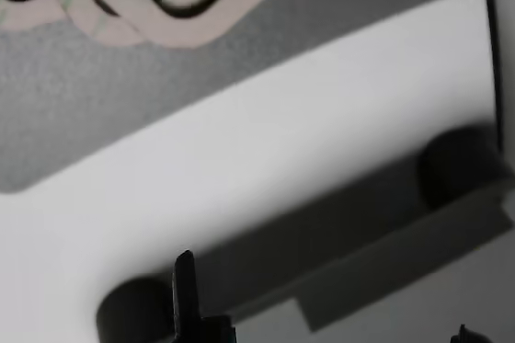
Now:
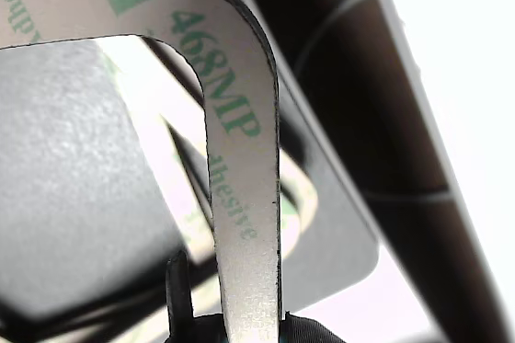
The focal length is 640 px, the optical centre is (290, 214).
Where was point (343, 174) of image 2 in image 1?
out of view
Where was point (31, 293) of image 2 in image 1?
out of view
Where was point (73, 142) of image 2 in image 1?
out of view
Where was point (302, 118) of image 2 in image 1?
out of view
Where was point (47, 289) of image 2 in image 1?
out of view
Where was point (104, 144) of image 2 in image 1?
out of view
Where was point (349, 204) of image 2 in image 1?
out of view
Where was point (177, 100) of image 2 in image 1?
out of view
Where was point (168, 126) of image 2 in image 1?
out of view
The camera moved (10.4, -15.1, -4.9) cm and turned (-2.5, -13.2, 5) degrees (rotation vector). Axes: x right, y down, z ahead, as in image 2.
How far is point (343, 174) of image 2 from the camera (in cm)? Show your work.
In image 1: out of view, so can't triangulate
Estimated depth ≈ 26.3 cm
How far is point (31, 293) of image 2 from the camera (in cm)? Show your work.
In image 1: out of view, so can't triangulate
Estimated depth ≈ 26.1 cm
